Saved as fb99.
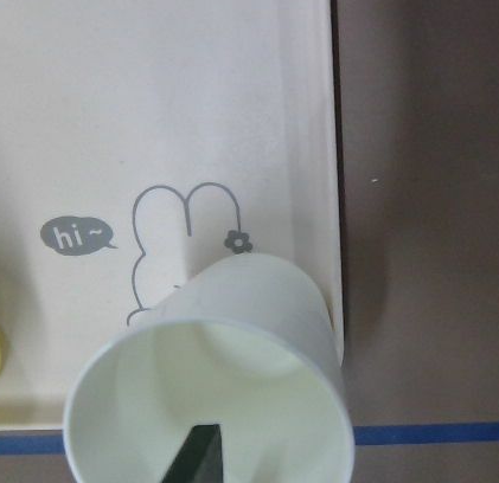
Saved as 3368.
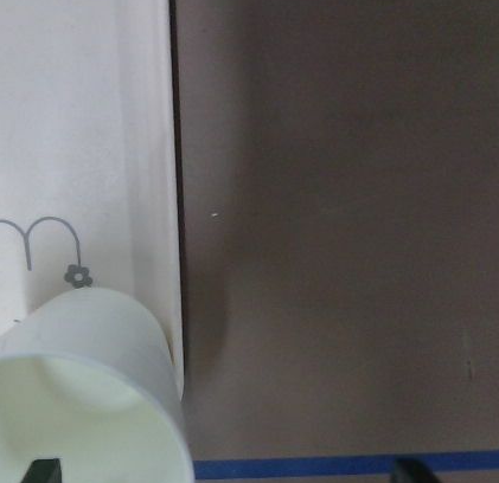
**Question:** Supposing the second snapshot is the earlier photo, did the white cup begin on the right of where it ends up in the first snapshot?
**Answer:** no

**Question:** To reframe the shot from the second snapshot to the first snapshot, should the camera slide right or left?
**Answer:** left

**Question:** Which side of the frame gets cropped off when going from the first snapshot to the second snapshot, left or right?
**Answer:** left

